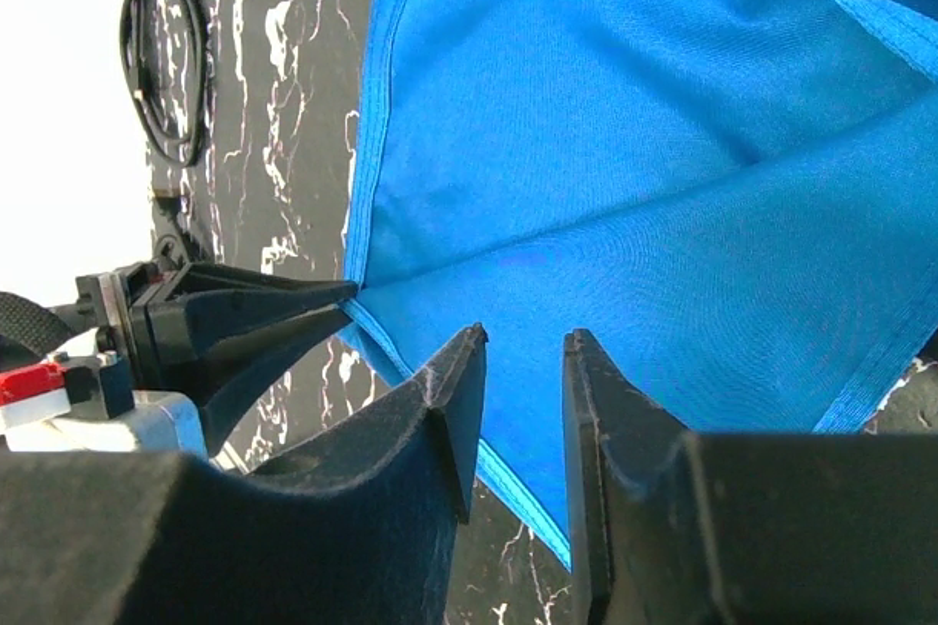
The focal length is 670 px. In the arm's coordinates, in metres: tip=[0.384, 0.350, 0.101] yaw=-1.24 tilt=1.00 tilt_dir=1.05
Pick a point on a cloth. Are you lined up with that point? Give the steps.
Cloth: pixel (722, 111)
Where the gripper would land, going straight down: (704, 287)
Error right in the picture ≈ 0.003 m
Error up in the picture ≈ 0.052 m
Picture right, in the arm's axes = (cos(yaw), sin(yaw)) = (cos(-1.24), sin(-1.24)) = (0.325, -0.946)
Picture up, in the arm's axes = (-sin(yaw), cos(yaw)) = (0.946, 0.325)
Move = error right × picture right + error up × picture up = 0.003 × (0.325, -0.946) + 0.052 × (0.946, 0.325) = (0.050, 0.014) m
Target = tip + move = (0.384, 0.350) + (0.050, 0.014) = (0.434, 0.364) m
Length of the move = √(0.050² + 0.014²) = 0.052 m
Lined up (within 0.02 m)? 0.052 ≥ 0.02, so no
